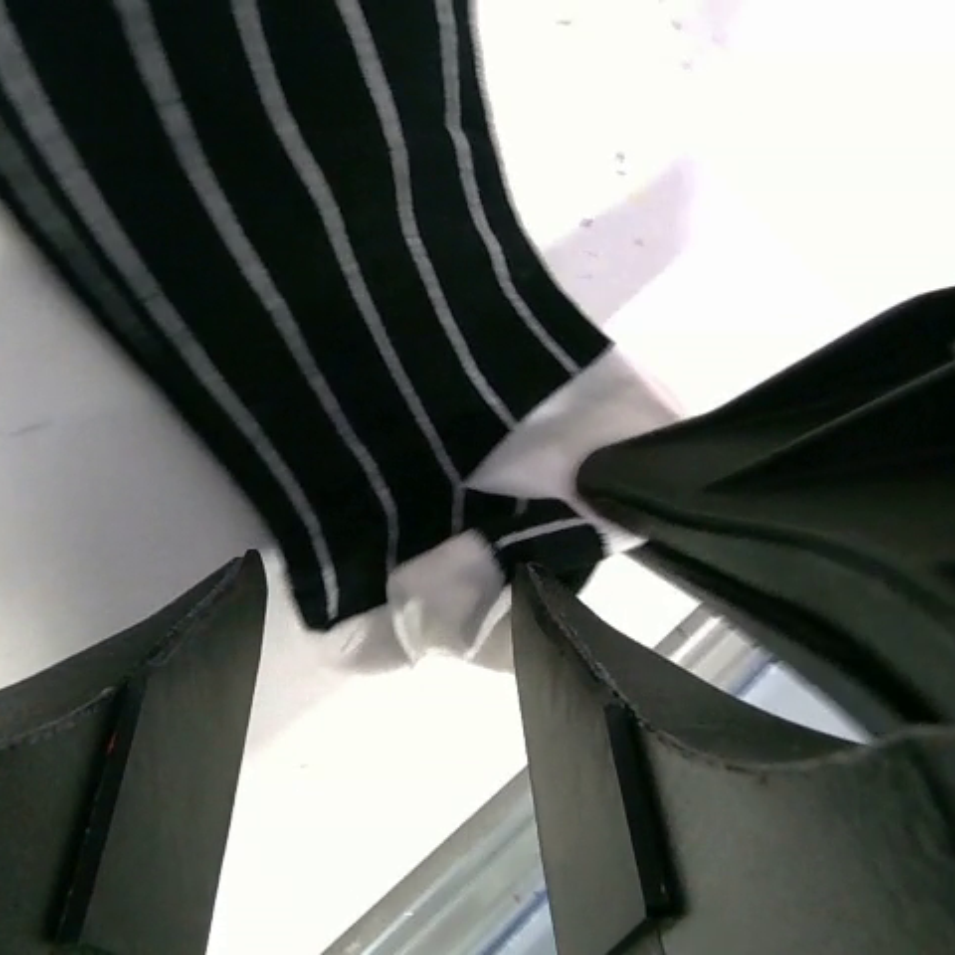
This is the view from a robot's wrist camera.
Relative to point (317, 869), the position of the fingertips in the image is higher.
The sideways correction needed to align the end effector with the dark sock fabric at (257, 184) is 2 centimeters left.
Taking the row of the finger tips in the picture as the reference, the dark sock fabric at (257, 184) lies above it.
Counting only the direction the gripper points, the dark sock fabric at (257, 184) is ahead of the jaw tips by 4 centimeters.
